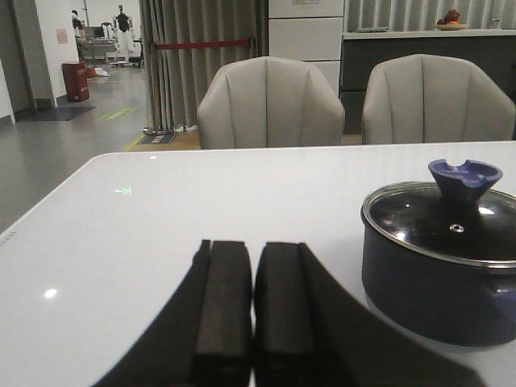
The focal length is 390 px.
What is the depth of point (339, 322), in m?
0.079
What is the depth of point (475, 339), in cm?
33.1
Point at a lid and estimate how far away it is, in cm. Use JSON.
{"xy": [470, 233], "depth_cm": 33.7}
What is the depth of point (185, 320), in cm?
8.2
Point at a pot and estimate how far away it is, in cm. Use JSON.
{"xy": [439, 261], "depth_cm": 31.9}
